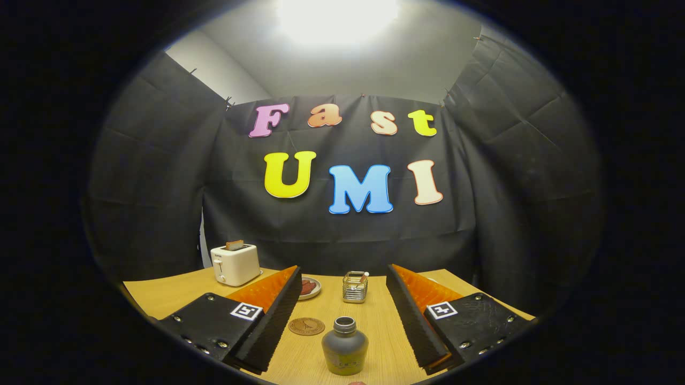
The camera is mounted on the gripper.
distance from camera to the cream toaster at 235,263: 50.6cm
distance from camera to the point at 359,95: 106.0cm
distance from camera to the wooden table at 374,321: 34.5cm
